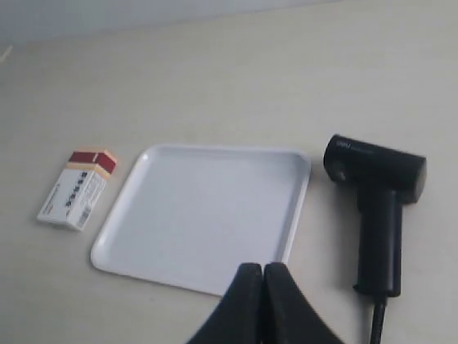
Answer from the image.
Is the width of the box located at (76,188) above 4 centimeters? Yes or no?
Yes.
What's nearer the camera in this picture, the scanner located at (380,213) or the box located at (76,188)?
The scanner.
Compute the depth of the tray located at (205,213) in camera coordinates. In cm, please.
50.1 centimeters.
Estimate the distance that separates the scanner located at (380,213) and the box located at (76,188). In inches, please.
15.8 inches.
